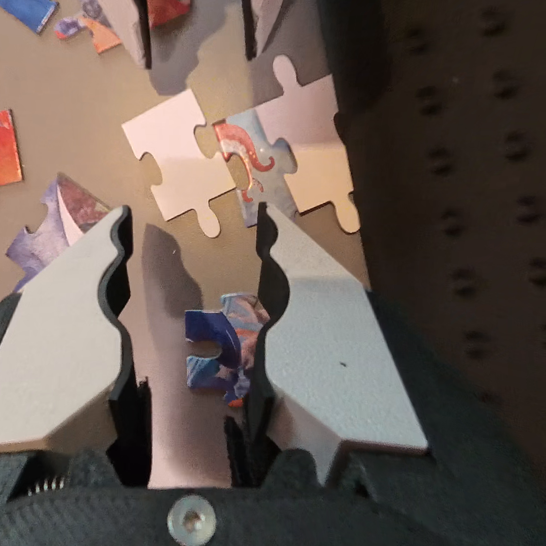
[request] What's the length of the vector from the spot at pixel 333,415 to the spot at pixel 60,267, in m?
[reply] around 0.072 m
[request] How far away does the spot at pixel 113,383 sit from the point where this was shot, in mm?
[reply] around 68 mm
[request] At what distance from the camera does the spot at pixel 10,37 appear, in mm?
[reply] around 155 mm
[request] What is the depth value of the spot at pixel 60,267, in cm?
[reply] around 9.2 cm
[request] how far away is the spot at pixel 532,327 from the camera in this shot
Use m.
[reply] around 0.153 m
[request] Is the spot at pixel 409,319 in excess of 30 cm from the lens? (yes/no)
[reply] no
